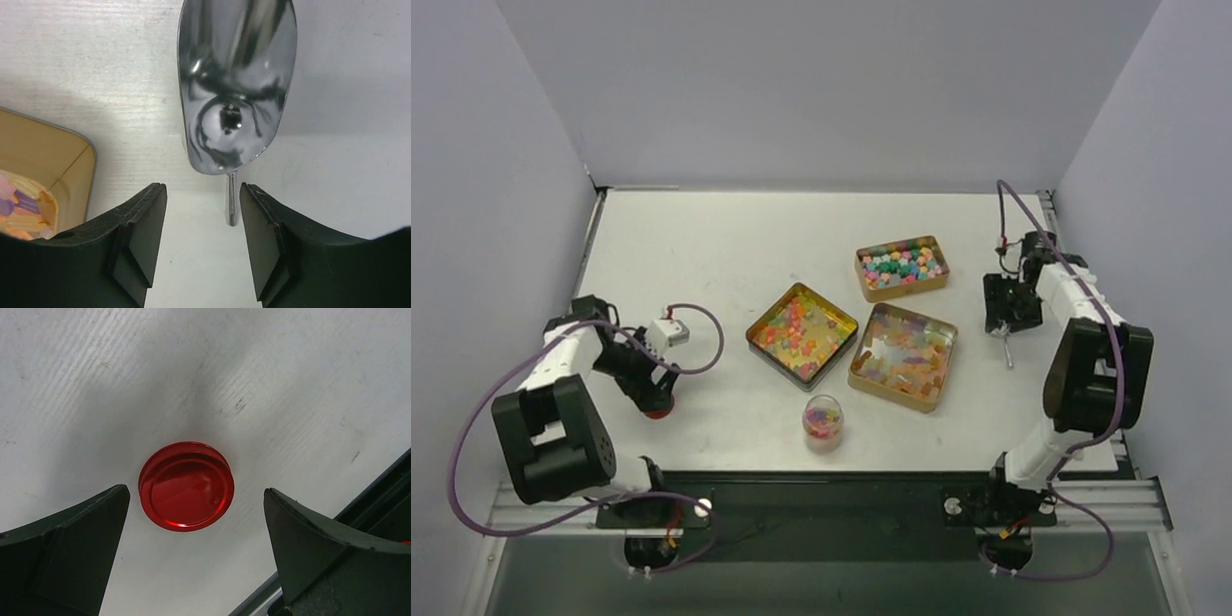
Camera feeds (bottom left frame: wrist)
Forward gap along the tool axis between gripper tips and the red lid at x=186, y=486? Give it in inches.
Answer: 0.4
